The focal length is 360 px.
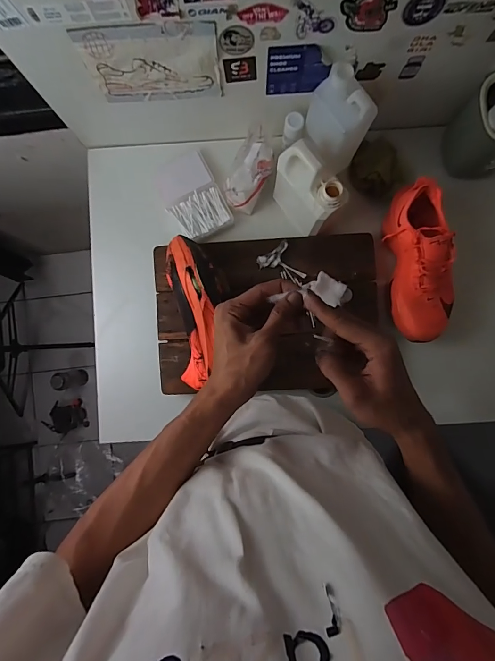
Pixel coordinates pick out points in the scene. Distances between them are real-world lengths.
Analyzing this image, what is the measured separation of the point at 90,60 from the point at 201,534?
0.616 meters

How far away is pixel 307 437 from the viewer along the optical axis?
390 mm

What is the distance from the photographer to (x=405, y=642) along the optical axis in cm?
18.4

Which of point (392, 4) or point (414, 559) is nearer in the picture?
point (414, 559)

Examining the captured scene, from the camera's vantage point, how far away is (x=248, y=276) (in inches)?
26.26

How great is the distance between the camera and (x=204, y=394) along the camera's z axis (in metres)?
0.357

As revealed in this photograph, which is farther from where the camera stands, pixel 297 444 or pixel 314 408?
pixel 314 408

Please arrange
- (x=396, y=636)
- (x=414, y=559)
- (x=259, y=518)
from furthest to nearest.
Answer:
(x=259, y=518) → (x=414, y=559) → (x=396, y=636)

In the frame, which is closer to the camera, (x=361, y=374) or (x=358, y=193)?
(x=361, y=374)

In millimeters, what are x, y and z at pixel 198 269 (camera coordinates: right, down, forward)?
(-78, -96, 566)

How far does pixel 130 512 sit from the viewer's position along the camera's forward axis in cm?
34.6

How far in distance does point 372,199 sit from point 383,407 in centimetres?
52.2

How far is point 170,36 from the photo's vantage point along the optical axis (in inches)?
18.99

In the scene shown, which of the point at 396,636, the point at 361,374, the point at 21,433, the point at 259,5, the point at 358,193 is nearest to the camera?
the point at 396,636

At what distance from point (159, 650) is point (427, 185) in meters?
0.671

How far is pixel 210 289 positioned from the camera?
0.578 m

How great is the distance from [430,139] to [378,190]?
5.91 inches

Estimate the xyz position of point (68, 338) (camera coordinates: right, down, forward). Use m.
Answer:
(-0.762, 0.035, 1.529)

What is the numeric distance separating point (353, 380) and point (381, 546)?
13.6 cm

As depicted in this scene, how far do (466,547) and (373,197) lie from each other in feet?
1.974

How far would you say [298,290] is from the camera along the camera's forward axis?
36.5 cm

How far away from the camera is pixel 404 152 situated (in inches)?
28.70

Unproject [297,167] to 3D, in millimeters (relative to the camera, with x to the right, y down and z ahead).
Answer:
(79, -260, 572)
